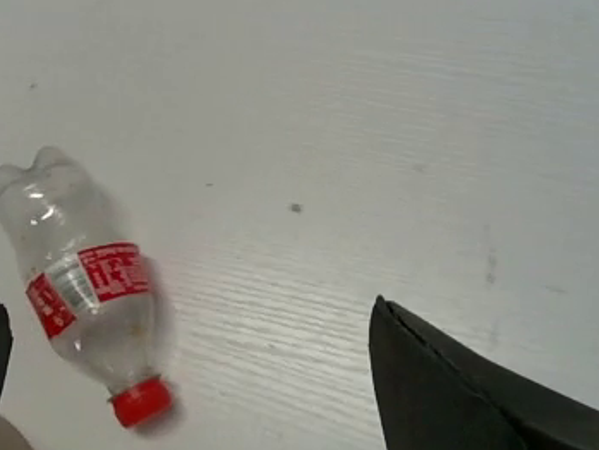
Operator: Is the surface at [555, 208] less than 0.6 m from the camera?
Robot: yep
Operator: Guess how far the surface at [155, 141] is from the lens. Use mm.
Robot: 419 mm from the camera.
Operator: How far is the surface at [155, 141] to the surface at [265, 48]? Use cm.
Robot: That's roughly 9.1 cm.
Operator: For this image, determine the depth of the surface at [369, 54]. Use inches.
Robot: Its depth is about 16.5 in.
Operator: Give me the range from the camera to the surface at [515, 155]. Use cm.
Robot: Around 38.9 cm.
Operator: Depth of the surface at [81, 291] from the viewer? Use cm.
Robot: 33.3 cm from the camera.
